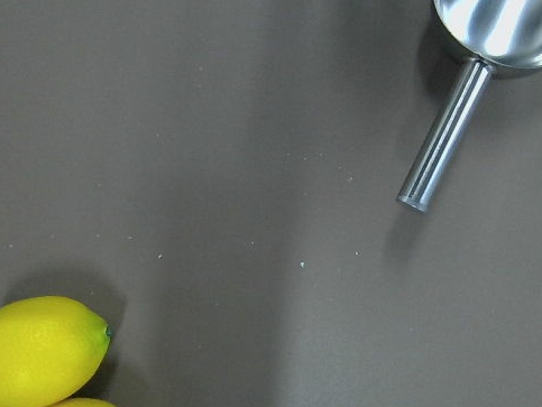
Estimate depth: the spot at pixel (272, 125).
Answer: about 35.0 centimetres
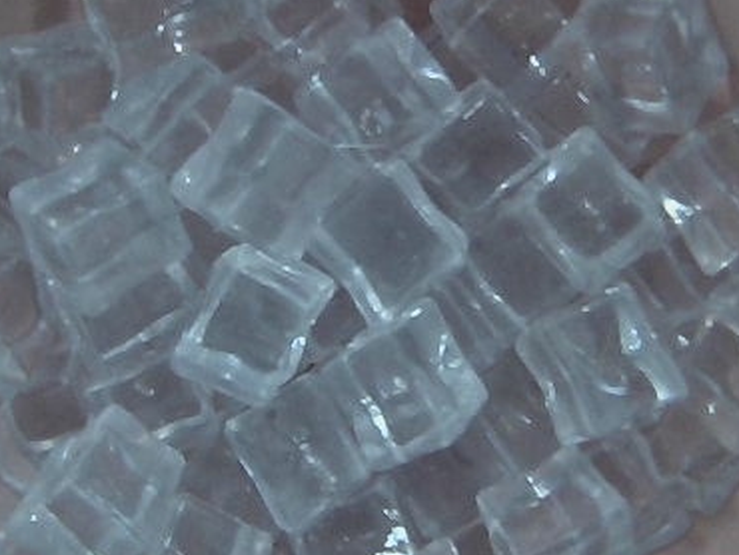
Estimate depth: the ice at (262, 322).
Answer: about 17.6 centimetres
